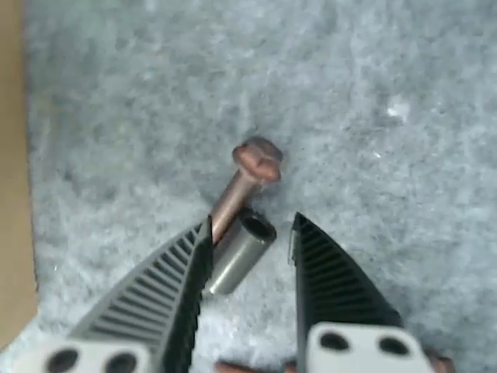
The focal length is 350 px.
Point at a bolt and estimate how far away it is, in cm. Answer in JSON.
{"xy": [247, 177], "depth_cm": 12.9}
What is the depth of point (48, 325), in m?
0.175
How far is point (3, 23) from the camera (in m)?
0.122
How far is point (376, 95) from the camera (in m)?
0.121
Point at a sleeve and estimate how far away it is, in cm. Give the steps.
Location: (239, 255)
Edges: (210, 293), (263, 217)
Apparent span = √((263 − 210)² + (293 − 217)²) = 93 px
True span ≈ 3.8 cm
Depth = focal length × true span ÷ apparent span = 350 × 3.8 ÷ 93 = 14.3 cm
